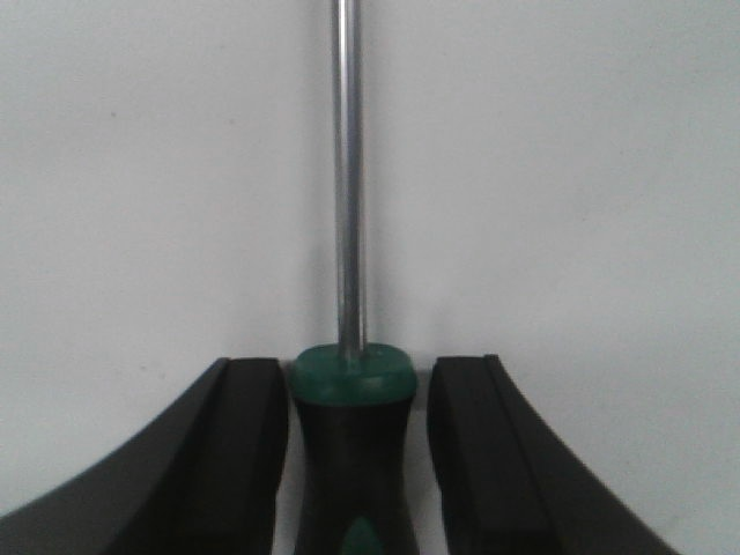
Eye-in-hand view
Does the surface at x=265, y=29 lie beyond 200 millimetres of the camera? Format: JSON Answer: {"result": false}
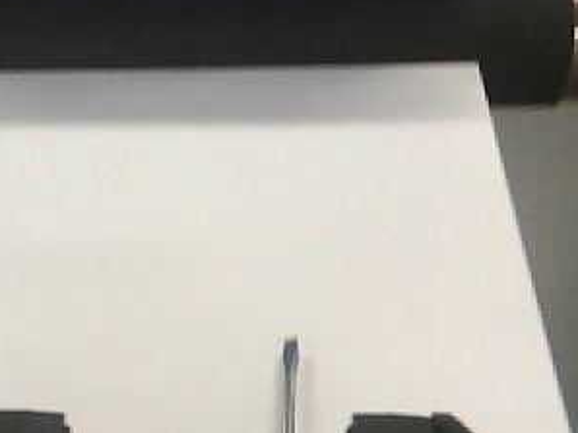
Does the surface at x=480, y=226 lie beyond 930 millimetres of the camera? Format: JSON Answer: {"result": false}
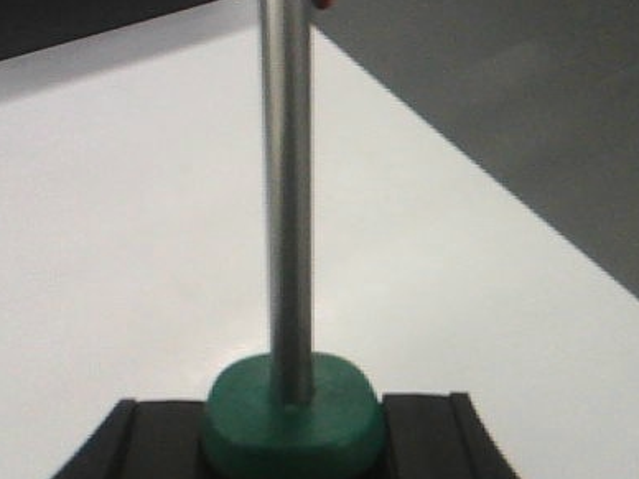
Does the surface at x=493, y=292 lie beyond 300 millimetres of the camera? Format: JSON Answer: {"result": true}
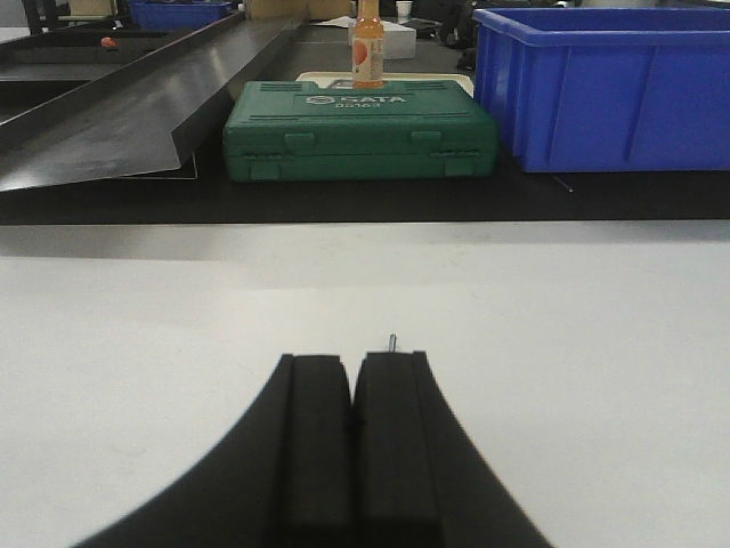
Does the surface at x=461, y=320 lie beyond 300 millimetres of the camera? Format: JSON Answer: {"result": true}
